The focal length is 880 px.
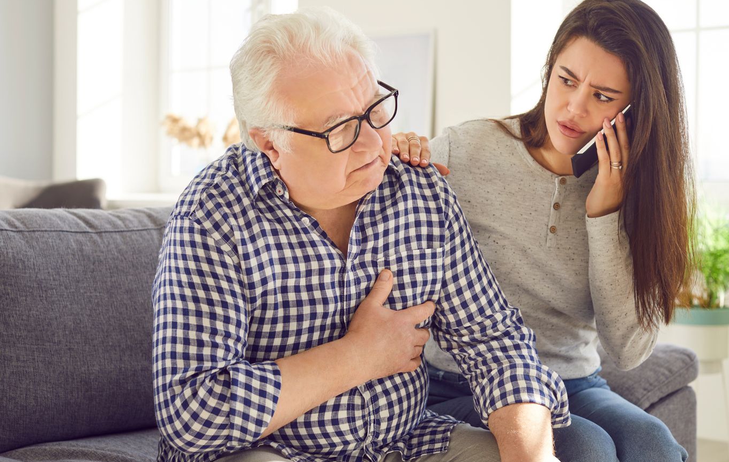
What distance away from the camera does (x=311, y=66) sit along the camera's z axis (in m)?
1.39

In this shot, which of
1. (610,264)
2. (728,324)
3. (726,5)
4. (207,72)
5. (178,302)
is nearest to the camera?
(178,302)

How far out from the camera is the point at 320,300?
1.39m

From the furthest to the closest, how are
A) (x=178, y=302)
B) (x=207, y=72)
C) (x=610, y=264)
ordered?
(x=207, y=72), (x=610, y=264), (x=178, y=302)

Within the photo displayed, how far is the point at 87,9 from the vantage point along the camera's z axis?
5520 mm

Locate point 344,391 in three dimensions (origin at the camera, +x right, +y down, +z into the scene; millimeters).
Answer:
(-30, 243, 1331)

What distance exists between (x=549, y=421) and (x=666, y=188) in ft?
1.75

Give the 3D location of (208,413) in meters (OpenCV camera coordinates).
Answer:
(-0.22, 0.26, 1.23)

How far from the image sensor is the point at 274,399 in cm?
126

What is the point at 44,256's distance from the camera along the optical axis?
1.73 metres

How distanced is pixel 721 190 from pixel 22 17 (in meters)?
4.24

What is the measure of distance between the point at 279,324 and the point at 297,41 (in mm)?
446

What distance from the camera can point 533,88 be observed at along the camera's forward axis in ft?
12.2

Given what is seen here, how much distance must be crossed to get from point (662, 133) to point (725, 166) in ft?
7.04

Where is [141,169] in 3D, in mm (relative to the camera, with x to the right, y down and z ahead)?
(-1426, -392, 5715)

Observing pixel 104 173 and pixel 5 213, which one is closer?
pixel 5 213

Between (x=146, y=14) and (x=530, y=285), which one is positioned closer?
(x=530, y=285)

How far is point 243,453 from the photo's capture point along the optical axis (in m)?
1.32

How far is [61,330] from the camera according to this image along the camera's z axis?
170 cm

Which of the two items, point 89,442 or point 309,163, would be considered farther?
point 89,442

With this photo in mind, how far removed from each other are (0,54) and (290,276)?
472 centimetres

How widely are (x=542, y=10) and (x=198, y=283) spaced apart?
2.84 m

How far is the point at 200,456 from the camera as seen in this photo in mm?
1329
